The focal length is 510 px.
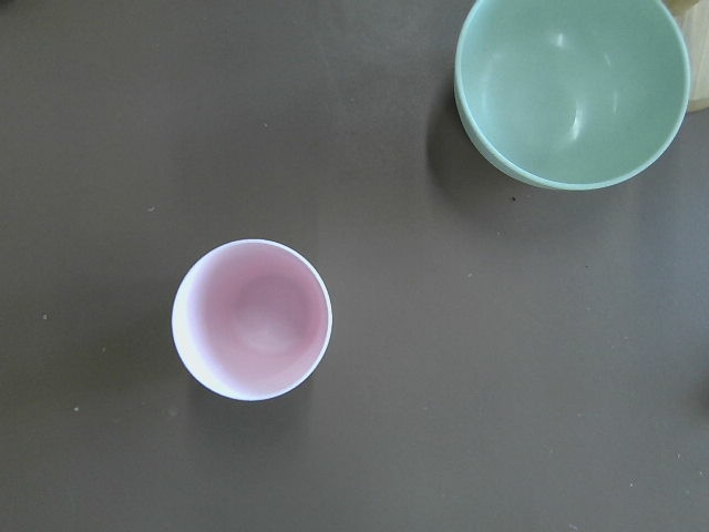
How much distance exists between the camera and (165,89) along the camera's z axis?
33.0 centimetres

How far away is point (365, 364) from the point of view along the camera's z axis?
32.8cm

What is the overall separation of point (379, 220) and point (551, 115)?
0.130 meters

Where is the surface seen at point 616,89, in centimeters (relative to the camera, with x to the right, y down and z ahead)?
(16.2, -10.9, 31.9)

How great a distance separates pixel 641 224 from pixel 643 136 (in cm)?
6.8

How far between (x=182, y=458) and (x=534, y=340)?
236 mm

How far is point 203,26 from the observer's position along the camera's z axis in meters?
0.333

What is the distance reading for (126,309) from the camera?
32.3cm

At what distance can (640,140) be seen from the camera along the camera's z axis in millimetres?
297

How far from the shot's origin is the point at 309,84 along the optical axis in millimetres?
335

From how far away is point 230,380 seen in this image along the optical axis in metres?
0.259

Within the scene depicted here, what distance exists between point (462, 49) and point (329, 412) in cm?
23.0

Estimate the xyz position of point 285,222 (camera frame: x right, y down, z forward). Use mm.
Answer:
(-46, -27, 330)

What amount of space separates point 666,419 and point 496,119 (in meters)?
0.225

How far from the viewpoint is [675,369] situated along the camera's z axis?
33.6cm

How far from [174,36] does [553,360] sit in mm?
324

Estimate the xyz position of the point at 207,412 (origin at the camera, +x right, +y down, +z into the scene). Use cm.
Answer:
(-9.3, 9.3, 32.3)

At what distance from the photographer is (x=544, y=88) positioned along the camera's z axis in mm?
332
